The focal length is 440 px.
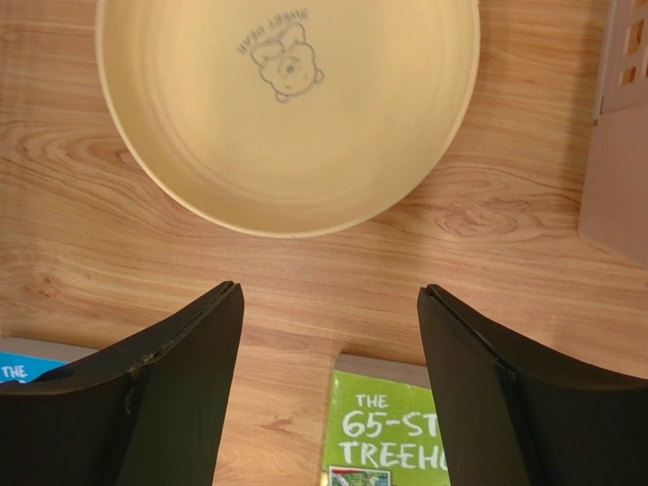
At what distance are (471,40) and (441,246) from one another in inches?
4.42

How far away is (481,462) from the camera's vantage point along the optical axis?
8.7cm

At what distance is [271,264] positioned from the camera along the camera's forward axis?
0.921 feet

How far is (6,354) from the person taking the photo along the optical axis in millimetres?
302

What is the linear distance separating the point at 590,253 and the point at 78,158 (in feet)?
1.07

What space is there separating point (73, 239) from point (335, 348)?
196 mm

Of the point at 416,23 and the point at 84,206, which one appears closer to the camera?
the point at 416,23

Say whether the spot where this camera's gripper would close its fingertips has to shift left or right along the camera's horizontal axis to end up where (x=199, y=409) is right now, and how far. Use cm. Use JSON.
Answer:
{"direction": "left", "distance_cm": 3.1}

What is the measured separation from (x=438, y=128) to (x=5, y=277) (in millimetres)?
318

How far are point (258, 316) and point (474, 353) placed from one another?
0.702ft

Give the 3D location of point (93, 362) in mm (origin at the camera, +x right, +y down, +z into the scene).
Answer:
(-44, 23, 83)

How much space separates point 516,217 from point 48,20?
0.32 metres

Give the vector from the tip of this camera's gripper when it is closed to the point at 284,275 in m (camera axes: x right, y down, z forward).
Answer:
(-0.026, 0.004, 0.131)

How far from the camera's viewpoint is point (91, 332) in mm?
313

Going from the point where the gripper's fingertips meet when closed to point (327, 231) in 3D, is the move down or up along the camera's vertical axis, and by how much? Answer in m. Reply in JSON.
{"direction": "up", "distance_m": 0.023}

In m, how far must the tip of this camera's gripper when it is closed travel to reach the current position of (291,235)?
0.09

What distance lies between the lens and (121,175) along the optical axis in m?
0.29

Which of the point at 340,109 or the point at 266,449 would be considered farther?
the point at 266,449

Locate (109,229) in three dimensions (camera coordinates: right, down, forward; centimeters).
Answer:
(-14.5, -0.9, 29.6)

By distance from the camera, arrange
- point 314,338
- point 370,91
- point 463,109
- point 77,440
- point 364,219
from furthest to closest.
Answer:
point 314,338, point 370,91, point 364,219, point 463,109, point 77,440

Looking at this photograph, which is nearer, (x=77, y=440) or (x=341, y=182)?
(x=77, y=440)

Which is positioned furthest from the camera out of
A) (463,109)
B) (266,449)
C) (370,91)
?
(266,449)

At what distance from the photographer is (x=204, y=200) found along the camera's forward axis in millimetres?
247

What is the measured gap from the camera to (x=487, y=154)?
9.70 inches

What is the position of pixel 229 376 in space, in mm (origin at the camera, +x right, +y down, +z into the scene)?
(-29, 41, 133)

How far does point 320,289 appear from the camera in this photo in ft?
0.91

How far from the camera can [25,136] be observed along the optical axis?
0.29 meters
